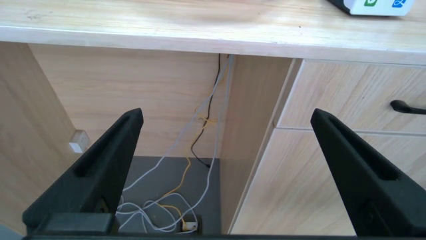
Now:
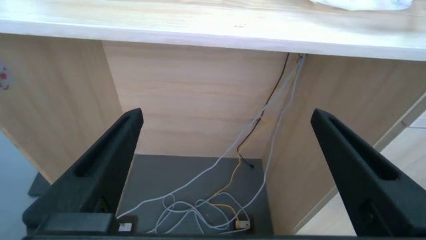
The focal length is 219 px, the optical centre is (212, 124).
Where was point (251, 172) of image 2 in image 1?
[206, 172]
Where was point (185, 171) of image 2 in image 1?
[137, 170]
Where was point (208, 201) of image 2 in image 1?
[157, 202]
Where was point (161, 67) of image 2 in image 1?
[93, 64]
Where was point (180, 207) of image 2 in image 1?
[127, 209]
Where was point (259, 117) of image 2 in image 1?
[203, 115]
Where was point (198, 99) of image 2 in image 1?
[138, 97]
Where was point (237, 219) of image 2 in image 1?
[183, 221]
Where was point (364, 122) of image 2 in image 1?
[256, 122]
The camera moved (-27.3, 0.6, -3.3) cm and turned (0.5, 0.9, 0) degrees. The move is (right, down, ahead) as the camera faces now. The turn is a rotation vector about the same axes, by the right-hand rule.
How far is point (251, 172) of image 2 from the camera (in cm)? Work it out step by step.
Match in image 1: (206, 172)
Lens distortion: small
Without the rotation = (206, 172) rotated by (-0.5, -0.9, 0) degrees = (203, 174)
Parallax in x = 203 − 251 = -48 px
Pixels from centre = 203 − 212 = -9 px
Depth = (focal length × move right − pixels from centre × move ahead) ÷ parallax = (219 × (-27.3) − (-9) × (-3.3)) ÷ (-48) = (-5978.7 − 29.7) ÷ (-48) = -6008.4 ÷ (-48) = 125.2 cm
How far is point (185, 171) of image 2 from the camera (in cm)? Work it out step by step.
Match in image 1: (137, 170)
Lens distortion: small
Without the rotation = (137, 170) rotated by (-0.5, -0.9, 0) degrees = (133, 172)
Parallax in x = 133 − 185 = -52 px
Pixels from centre = 133 − 212 = -79 px
Depth = (focal length × move right − pixels from centre × move ahead) ÷ parallax = (219 × (-27.3) − (-79) × (-3.3)) ÷ (-52) = (-5978.7 − 260.7) ÷ (-52) = -6239.4 ÷ (-52) = 120.0 cm
